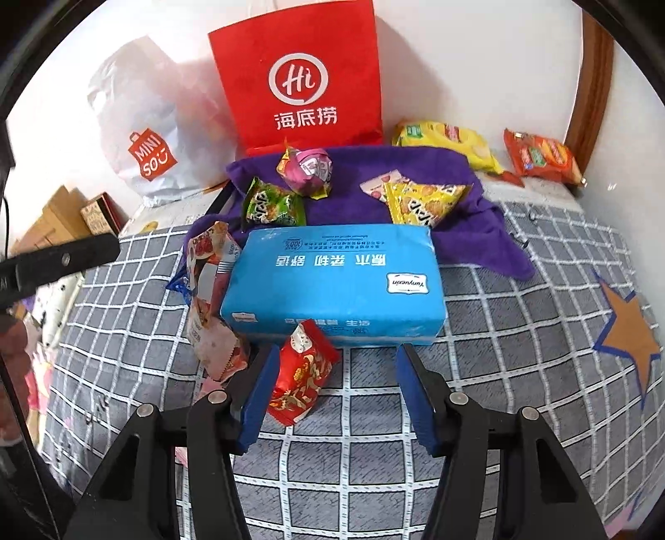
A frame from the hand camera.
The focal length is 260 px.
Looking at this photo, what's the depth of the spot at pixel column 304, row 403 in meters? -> Roughly 0.154 m.
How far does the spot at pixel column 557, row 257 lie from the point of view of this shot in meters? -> Roughly 0.225 m.
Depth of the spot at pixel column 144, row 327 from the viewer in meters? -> Roughly 0.226 m.
